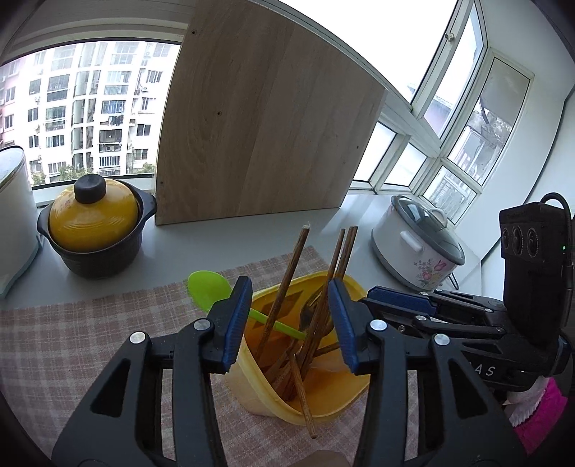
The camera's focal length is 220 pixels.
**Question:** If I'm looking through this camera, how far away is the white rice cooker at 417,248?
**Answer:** 16.6 inches, roughly.

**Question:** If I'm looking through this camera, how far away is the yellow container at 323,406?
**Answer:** 5.3 inches, roughly.

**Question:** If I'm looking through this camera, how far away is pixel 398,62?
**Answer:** 23.0 inches, roughly.

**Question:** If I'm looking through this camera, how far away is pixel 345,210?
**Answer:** 28.2 inches, roughly.

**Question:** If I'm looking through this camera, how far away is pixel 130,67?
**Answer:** 9.3 inches, roughly.

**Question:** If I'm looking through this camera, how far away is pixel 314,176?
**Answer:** 21.5 inches, roughly.

